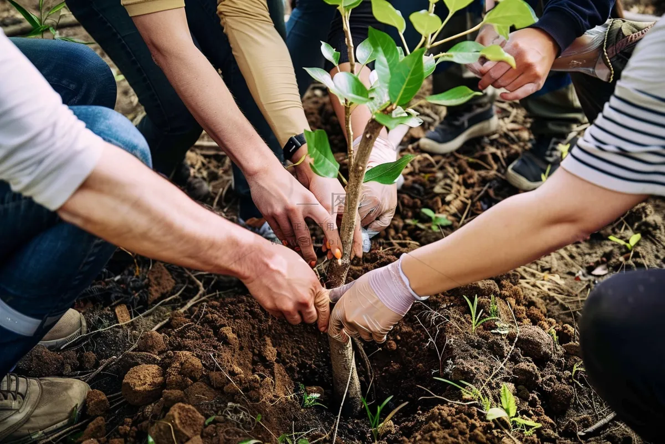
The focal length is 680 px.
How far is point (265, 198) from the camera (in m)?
0.973
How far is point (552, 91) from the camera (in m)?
1.375
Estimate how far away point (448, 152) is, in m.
1.511
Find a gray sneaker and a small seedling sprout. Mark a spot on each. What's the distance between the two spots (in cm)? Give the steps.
Gray sneaker: pixel (65, 330), depth ≈ 105.0 cm
Small seedling sprout: pixel (511, 413), depth ≈ 89.0 cm
Difference in the image plane ≈ 65.5 cm
Depth difference = 105.0 - 89.0 = 16.0 cm
Straight-line distance = √(difference in the image plane² + depth difference²) = √(65.5² + 16.0²) = 67.4 cm
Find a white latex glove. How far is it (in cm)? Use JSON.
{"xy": [371, 304], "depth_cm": 89.5}
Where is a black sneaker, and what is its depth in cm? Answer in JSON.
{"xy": [460, 129], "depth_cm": 150.5}
